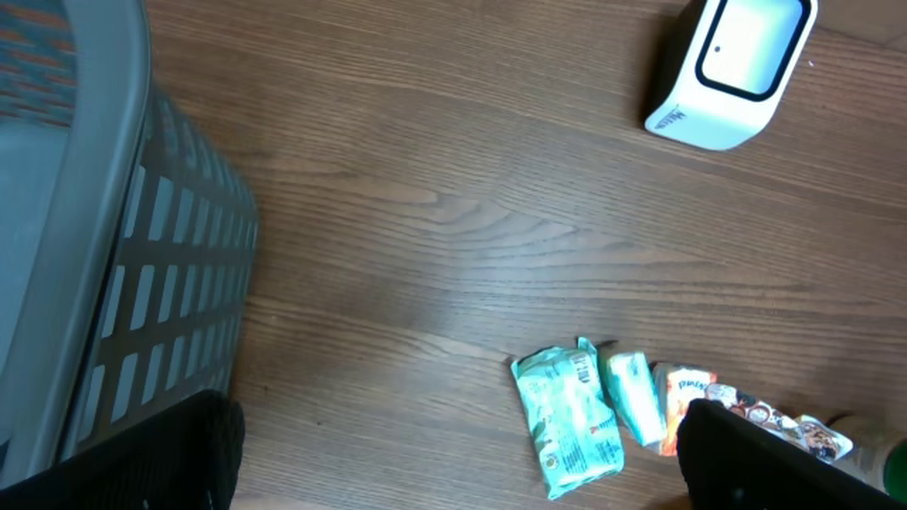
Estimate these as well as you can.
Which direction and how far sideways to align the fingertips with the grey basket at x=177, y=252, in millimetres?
Left: 128 millimetres.
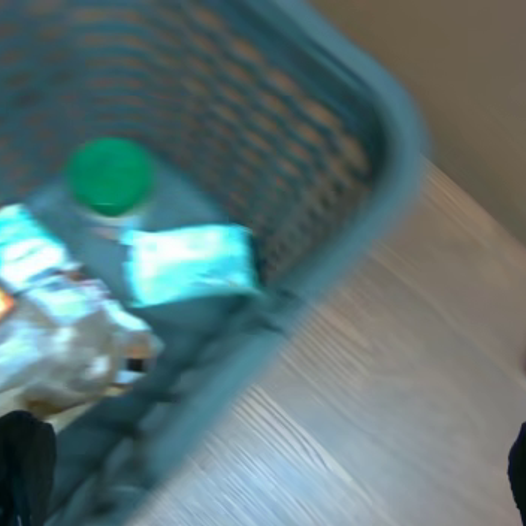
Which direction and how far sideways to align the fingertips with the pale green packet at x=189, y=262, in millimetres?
Left: 87 millimetres.
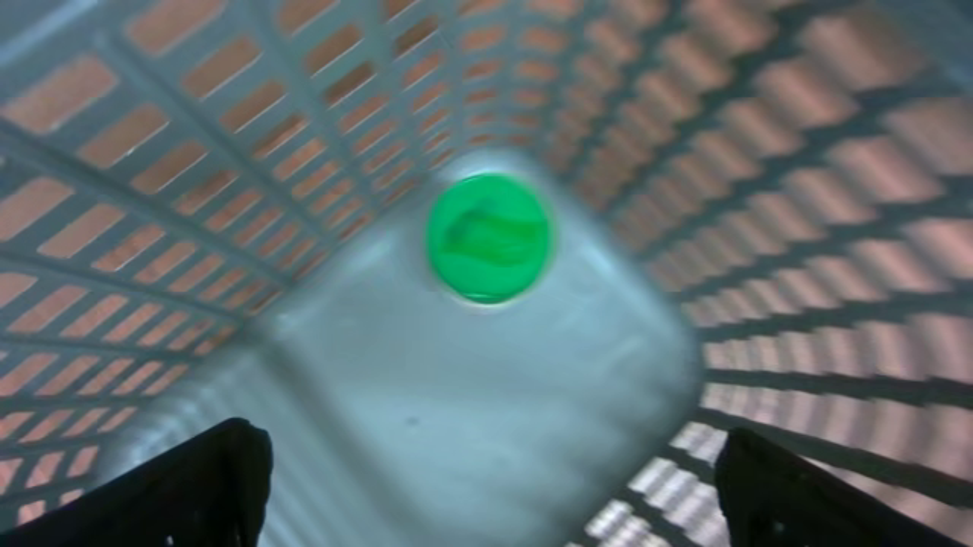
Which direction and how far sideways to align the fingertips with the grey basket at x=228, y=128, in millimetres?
Left: 98 millimetres.
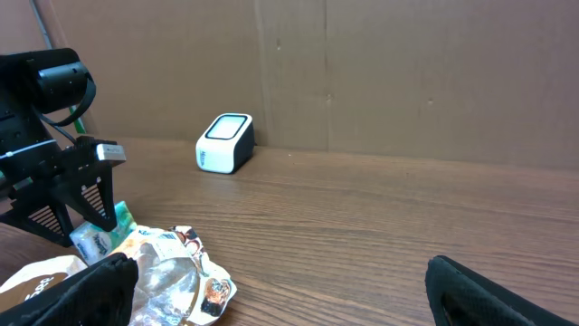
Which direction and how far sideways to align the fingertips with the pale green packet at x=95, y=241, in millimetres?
Left: 218 millimetres.
